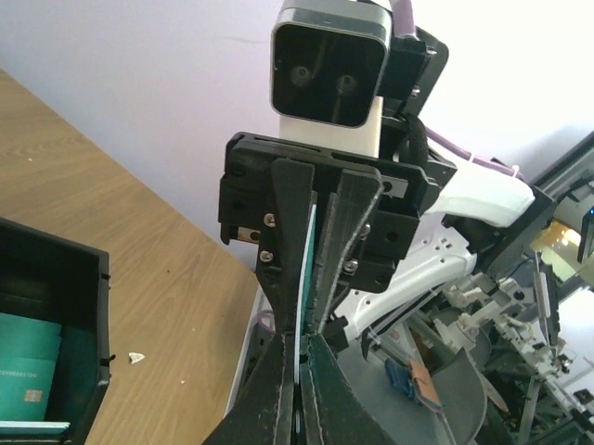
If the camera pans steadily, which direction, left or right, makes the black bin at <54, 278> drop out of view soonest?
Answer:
Right.
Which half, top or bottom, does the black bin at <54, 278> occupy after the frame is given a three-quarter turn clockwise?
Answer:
Bottom.
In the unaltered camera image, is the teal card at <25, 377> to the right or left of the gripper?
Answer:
Left.
